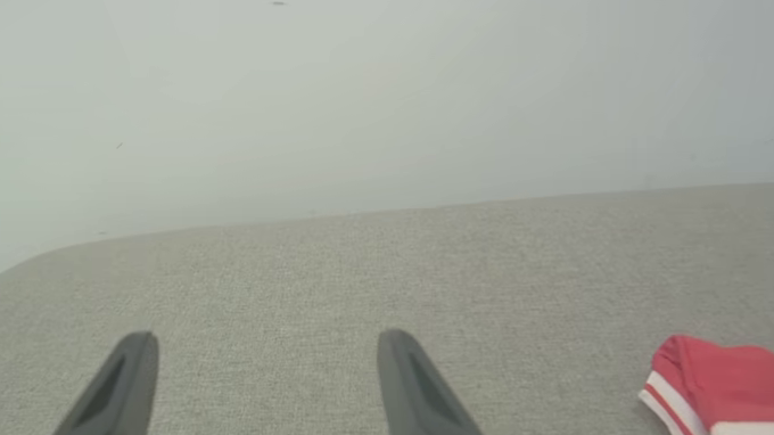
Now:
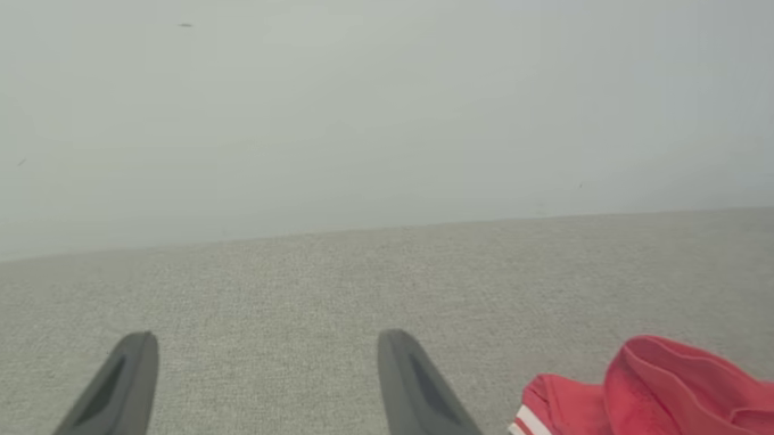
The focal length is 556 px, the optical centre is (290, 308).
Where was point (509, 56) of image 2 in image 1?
[616, 21]
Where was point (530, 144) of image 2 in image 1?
[637, 114]
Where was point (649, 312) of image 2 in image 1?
out of view
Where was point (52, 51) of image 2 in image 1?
[151, 36]
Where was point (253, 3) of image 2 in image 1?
out of view
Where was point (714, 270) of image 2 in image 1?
out of view
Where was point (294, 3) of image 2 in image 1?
out of view
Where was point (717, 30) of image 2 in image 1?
out of view
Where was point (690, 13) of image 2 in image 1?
out of view
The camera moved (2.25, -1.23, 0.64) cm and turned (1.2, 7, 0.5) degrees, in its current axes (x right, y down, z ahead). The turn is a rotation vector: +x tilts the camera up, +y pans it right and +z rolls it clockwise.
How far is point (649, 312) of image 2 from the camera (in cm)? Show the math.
Same point in image 1: out of view, so can't triangulate
Depth ≈ 31.7 cm
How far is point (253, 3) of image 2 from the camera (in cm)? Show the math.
Same point in image 1: out of view, so can't triangulate
Depth ≈ 53.3 cm
